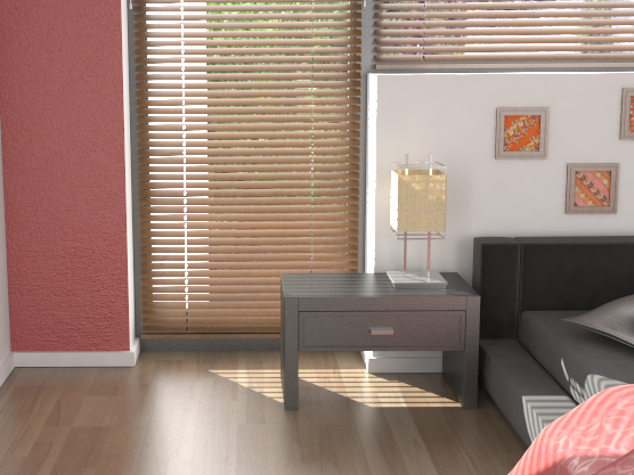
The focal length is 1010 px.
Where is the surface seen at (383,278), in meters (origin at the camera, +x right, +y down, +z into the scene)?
(0.26, 0.16, 3.95)

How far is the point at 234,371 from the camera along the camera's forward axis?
4.13 meters

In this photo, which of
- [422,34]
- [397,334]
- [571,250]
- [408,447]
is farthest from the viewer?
[422,34]

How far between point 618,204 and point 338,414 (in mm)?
1422

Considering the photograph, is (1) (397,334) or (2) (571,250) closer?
(1) (397,334)

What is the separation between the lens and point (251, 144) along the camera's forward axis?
4243 millimetres

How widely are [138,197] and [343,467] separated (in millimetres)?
1629

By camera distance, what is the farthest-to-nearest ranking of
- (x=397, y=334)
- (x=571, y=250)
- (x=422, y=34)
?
(x=422, y=34), (x=571, y=250), (x=397, y=334)

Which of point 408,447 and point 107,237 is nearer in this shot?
point 408,447

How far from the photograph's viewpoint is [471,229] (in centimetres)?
409

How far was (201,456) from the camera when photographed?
327 cm

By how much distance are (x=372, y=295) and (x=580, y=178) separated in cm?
103

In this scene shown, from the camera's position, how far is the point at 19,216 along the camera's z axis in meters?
4.05

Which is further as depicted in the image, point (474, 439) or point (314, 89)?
point (314, 89)

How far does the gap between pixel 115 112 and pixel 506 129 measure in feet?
5.08

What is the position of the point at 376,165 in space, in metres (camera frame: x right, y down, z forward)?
(0.23, -0.28, 4.01)

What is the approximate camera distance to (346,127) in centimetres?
426

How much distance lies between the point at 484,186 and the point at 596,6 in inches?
35.7

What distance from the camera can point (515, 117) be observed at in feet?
13.2

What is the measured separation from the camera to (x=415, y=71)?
4.27 metres

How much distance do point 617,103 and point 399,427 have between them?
155cm

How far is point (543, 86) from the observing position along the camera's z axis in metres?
4.01

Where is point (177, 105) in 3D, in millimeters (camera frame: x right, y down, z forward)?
(-582, -552, 4178)
